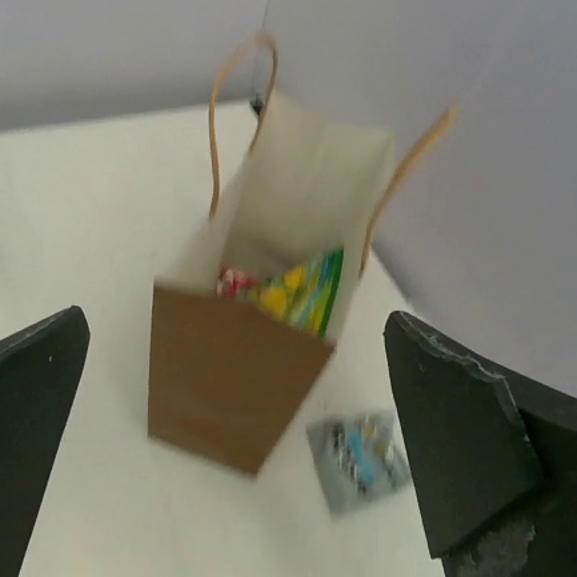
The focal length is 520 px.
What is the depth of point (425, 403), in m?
0.118
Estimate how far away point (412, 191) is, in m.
0.628
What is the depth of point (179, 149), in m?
0.760
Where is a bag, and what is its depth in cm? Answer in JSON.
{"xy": [235, 371], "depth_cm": 34.8}
